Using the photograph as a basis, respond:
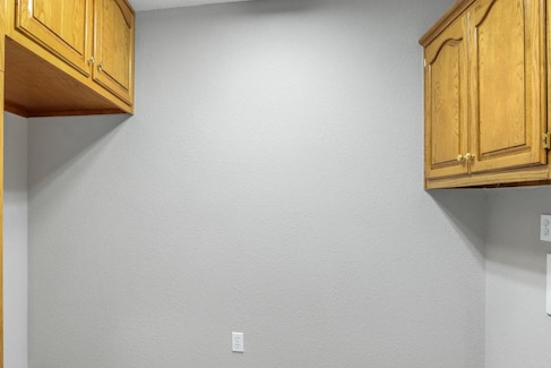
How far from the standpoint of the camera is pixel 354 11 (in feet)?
6.54

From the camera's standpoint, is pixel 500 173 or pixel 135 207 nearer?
pixel 500 173

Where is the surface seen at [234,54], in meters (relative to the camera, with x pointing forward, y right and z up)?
(2.01, -0.26, 0.79)

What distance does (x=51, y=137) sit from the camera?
6.75 ft

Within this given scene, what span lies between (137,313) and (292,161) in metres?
1.36

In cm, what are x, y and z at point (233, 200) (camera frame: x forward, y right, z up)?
(200, -26, -10)

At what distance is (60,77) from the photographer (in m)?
1.45

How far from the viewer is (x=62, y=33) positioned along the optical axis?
1351 millimetres

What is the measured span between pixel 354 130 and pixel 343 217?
51 cm

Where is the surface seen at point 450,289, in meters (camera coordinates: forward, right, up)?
(1.97, 0.98, -0.60)

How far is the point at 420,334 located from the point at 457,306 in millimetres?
262

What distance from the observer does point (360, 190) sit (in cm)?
198

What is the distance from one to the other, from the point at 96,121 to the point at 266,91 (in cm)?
111

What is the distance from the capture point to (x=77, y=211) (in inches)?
80.2

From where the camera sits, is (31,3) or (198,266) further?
(198,266)

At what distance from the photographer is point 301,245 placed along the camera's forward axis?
78.1 inches

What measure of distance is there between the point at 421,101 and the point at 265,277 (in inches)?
53.9

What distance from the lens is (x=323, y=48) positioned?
1998 mm

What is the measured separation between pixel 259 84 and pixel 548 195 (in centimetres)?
150

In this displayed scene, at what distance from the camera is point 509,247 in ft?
5.86

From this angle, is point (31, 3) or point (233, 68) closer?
point (31, 3)
